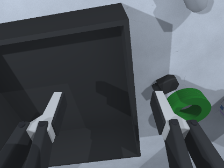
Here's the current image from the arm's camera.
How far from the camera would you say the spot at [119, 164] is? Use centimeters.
34.6

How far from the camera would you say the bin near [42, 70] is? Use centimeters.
17.7

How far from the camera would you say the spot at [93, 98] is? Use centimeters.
21.2

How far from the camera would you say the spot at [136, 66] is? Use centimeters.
18.3

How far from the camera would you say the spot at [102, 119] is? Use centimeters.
24.0

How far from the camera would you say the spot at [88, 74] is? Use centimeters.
18.4

